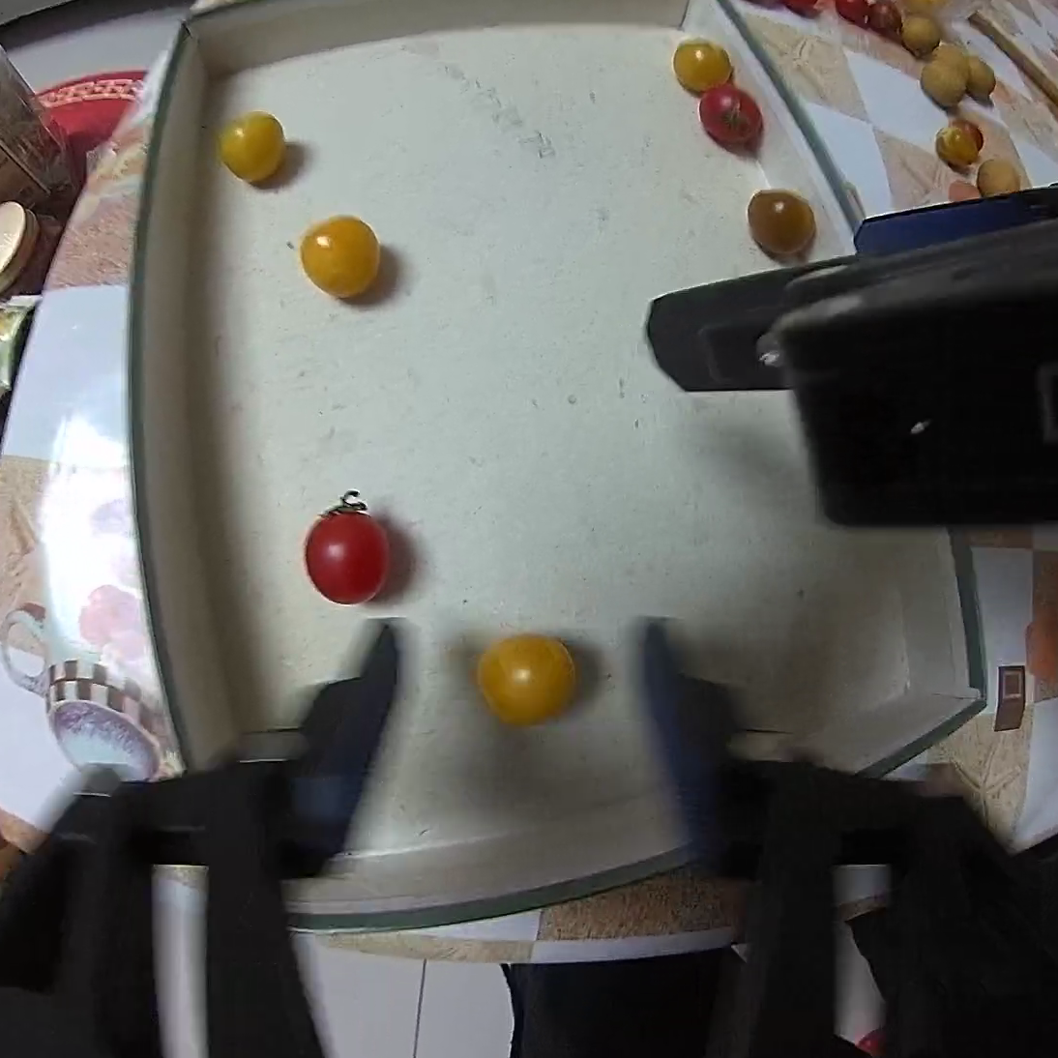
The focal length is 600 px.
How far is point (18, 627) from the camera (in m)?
0.140
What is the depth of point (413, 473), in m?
0.155
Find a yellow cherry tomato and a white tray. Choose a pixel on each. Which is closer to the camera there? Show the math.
Yellow cherry tomato: at (527, 675), depth ≈ 12.7 cm
White tray: at (501, 112), depth ≈ 18.0 cm
Compare the depths: 12.7 < 18.0
Answer: yellow cherry tomato
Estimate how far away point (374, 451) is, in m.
0.155
